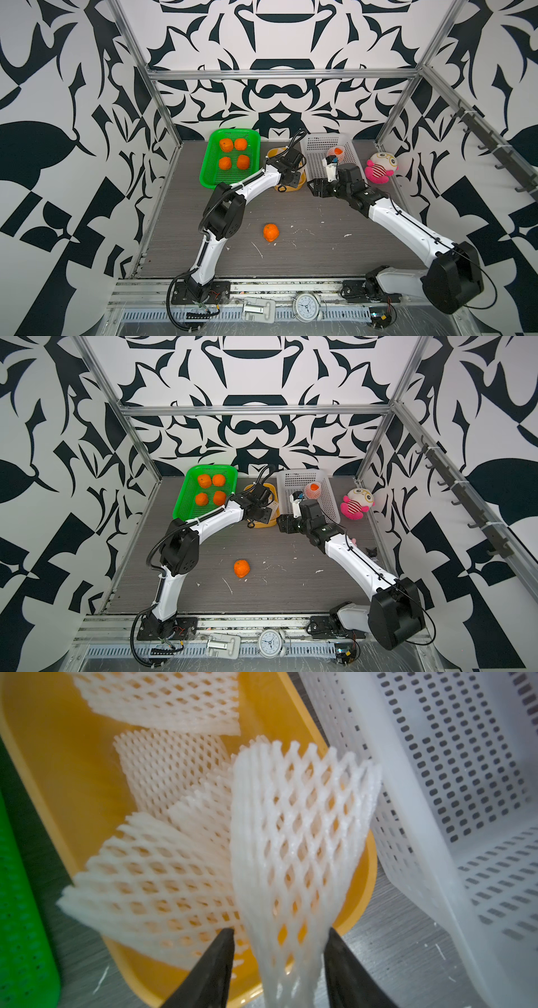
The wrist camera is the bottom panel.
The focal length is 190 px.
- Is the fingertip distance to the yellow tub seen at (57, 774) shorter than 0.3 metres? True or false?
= True
